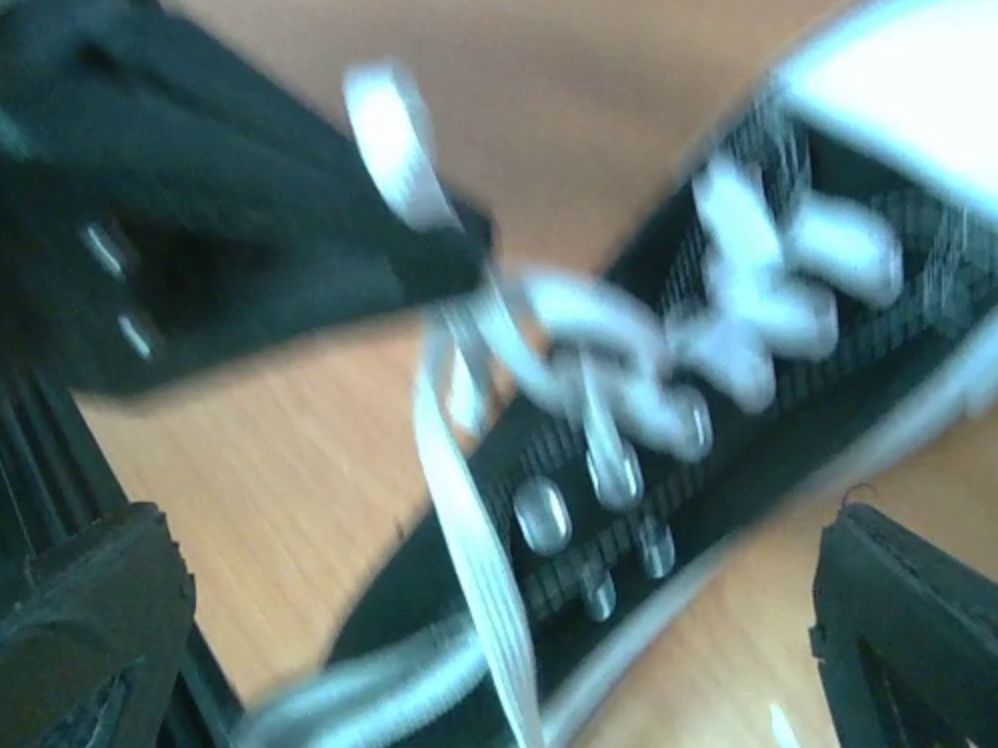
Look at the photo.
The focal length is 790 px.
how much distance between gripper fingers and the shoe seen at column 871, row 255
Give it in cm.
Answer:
10.0 cm
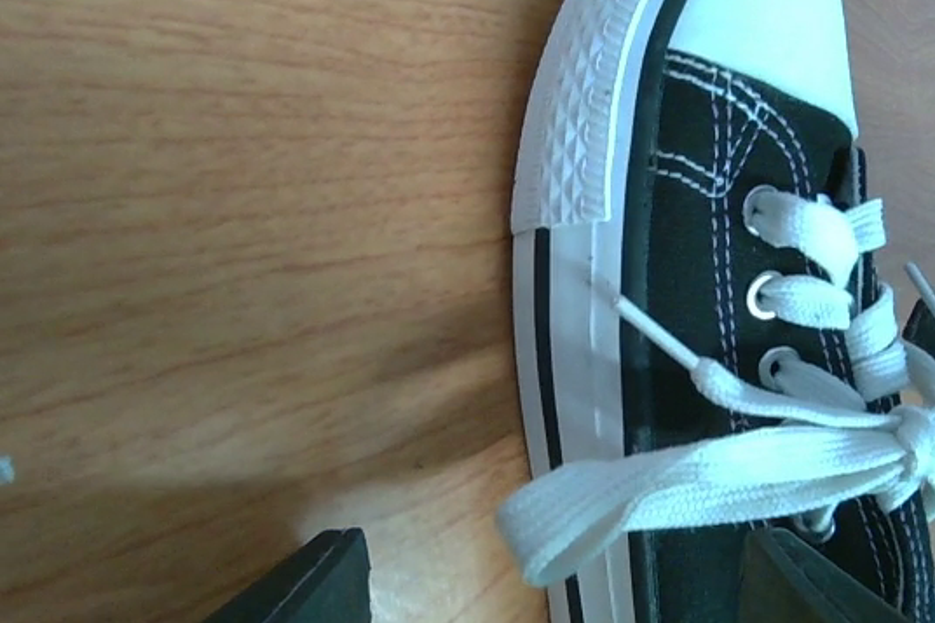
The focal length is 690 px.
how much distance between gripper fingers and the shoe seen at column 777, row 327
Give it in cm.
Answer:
7.0 cm
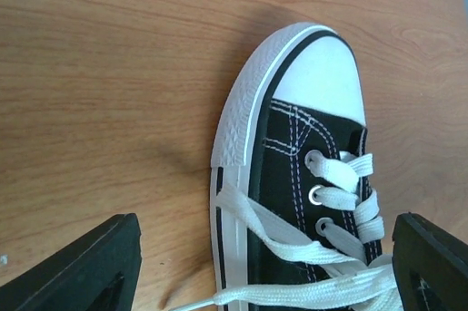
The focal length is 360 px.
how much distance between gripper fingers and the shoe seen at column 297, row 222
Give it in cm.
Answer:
7.2 cm
